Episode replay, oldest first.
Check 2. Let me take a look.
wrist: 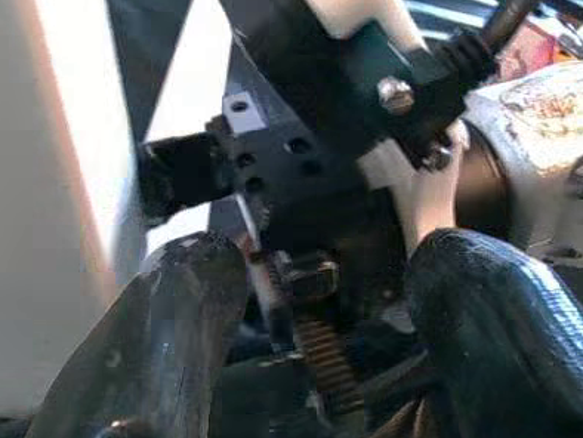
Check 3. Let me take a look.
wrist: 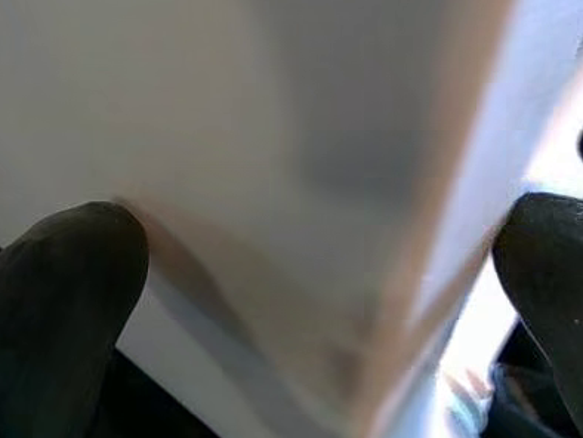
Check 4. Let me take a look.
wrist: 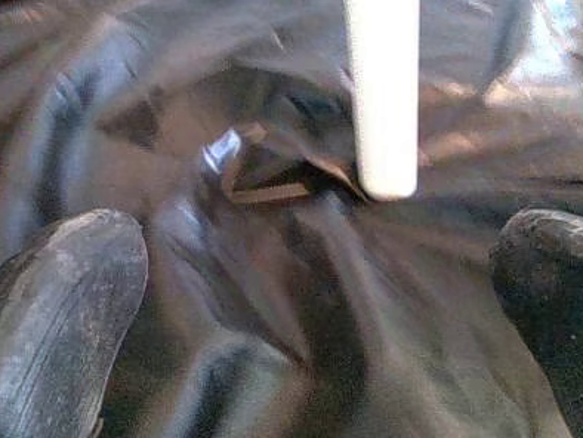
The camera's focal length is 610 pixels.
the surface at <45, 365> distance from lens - 2.6 inches
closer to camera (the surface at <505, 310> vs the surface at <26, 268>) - the surface at <26, 268>
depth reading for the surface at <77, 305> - 2.9 inches
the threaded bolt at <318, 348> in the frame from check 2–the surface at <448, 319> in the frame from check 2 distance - 2.5 inches
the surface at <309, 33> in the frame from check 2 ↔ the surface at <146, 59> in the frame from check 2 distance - 9.3 inches
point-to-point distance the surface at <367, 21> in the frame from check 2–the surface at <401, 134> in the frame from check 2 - 0.9 inches
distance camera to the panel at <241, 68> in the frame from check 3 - 2.5 inches
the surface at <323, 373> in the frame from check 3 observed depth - 3.8 inches
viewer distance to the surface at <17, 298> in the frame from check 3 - 2.6 inches
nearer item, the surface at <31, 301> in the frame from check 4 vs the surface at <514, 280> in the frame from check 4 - the surface at <31, 301> in the frame from check 4
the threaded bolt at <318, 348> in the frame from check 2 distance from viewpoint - 5.7 inches
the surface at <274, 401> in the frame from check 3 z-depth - 4.5 inches
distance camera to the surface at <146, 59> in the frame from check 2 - 12.9 inches
